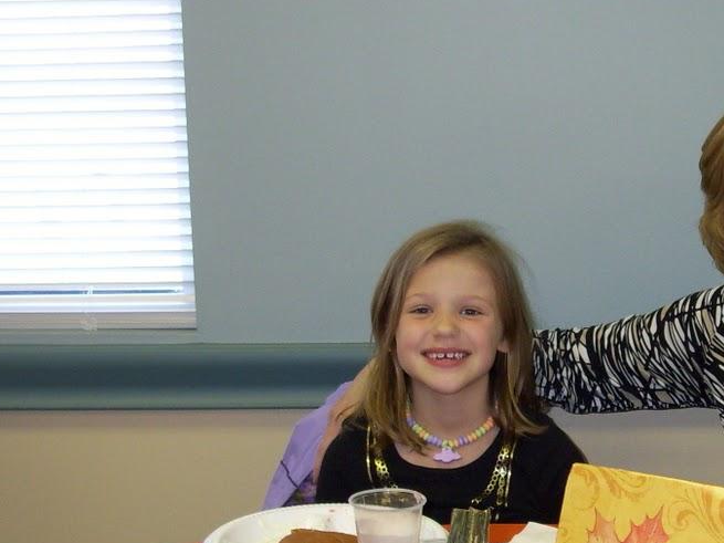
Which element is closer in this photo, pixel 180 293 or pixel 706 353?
pixel 706 353

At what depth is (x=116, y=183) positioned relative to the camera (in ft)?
9.84

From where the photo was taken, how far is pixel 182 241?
2.99 m

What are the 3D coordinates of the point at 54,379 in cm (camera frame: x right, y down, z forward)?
(-68, 25, 298)

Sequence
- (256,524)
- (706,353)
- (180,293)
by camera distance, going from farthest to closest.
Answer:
(180,293) > (706,353) > (256,524)

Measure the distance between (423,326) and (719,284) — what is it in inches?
30.0

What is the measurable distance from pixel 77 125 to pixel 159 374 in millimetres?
583

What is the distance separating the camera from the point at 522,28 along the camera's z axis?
2.76 metres

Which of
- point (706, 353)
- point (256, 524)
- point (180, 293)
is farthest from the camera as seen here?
point (180, 293)

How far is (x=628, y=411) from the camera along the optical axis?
270 centimetres

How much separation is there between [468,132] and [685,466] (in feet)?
2.88

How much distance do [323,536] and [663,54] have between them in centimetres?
145

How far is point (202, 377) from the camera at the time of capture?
2.91 metres

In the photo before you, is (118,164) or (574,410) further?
(118,164)

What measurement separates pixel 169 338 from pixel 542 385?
90 cm

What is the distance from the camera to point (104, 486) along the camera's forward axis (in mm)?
3016

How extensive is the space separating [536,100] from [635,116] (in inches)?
8.4

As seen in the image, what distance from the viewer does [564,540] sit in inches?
47.8

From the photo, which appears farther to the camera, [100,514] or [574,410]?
[100,514]

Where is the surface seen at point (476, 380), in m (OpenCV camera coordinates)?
(0.22, 0.21, 2.41)

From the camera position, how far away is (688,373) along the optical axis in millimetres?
2368

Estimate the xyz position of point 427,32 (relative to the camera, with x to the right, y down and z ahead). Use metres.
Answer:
(0.14, -0.51, 2.79)

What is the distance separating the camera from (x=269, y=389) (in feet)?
9.48
